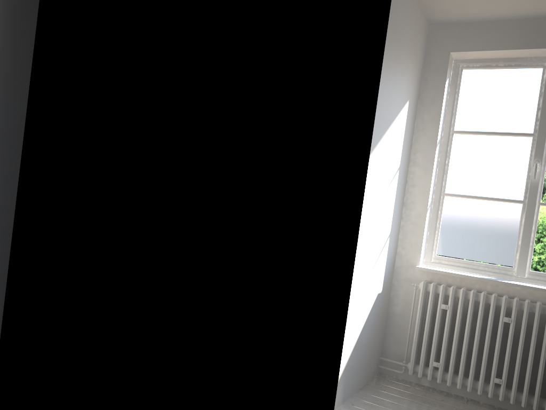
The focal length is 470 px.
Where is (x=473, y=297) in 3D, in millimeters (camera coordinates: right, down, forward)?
(1313, 481, 3091)

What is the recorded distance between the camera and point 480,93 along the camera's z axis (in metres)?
3.43

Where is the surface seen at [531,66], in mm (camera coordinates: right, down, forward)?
(1784, -1083, 3263)

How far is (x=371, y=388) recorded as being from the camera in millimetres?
3149

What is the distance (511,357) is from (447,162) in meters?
1.42

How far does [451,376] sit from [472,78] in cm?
212

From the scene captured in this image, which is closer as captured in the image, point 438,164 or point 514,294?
point 514,294

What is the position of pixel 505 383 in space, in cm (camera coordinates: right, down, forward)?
(147, 101, 298)

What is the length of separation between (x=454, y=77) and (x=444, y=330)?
1840 millimetres

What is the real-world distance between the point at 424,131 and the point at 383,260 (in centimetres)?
101

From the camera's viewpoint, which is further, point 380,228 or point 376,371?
point 376,371

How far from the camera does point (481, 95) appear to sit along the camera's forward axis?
3425mm

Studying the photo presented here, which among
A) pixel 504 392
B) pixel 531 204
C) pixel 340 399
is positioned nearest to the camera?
pixel 340 399

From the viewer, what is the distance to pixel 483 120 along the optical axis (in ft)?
11.2

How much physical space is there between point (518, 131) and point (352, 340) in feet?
6.18

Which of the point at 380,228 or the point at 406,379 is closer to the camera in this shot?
the point at 380,228

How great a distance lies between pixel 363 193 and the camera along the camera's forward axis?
2043mm

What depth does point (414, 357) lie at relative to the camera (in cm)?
326

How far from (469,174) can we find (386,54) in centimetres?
125

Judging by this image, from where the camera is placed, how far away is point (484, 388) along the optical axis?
3.07 metres

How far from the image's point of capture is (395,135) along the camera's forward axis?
121 inches

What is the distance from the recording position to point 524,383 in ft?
9.63

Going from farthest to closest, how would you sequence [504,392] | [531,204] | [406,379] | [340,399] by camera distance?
[406,379]
[531,204]
[504,392]
[340,399]
